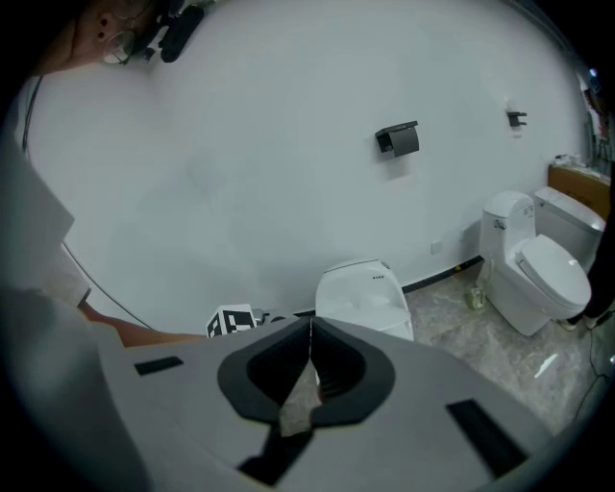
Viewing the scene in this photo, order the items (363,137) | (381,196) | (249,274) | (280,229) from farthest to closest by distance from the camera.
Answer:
(249,274) → (280,229) → (381,196) → (363,137)

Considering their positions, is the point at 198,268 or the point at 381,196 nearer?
the point at 381,196

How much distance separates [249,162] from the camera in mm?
662

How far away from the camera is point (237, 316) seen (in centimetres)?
20.3

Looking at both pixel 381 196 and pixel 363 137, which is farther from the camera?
pixel 381 196

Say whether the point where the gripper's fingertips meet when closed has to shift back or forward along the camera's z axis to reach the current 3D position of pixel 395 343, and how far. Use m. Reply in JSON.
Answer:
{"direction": "back", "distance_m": 0.046}

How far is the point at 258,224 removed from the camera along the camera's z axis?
832mm

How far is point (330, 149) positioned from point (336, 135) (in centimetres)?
7.1

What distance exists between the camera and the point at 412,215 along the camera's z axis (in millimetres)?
706

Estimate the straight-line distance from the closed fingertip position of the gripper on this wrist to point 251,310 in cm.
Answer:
17.4

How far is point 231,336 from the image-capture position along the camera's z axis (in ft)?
0.223

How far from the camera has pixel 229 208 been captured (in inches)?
31.30

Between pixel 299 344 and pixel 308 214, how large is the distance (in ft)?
2.387

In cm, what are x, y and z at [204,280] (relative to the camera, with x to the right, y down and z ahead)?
(-96.2, 31.2, 112.4)

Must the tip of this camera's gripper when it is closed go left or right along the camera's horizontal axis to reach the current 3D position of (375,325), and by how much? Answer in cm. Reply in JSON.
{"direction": "right", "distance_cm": 26.9}

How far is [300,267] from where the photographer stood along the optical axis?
0.958 metres

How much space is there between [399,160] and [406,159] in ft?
0.142

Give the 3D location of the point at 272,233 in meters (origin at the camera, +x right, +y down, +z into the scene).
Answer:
(-0.228, -0.071, 0.855)

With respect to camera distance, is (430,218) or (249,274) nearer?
(430,218)

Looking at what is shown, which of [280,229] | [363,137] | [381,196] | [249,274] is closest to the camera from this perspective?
[363,137]

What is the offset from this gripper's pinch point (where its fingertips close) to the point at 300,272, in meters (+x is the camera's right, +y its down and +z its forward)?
(-0.061, 0.130, 0.872)

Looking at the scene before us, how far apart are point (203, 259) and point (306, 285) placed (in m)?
0.855

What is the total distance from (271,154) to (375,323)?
90.3cm

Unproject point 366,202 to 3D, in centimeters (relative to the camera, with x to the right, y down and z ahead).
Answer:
(29.3, -22.7, 70.8)

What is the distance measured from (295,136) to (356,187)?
15.17 inches

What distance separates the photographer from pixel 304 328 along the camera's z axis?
9.2 cm

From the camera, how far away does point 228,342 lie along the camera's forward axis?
62mm
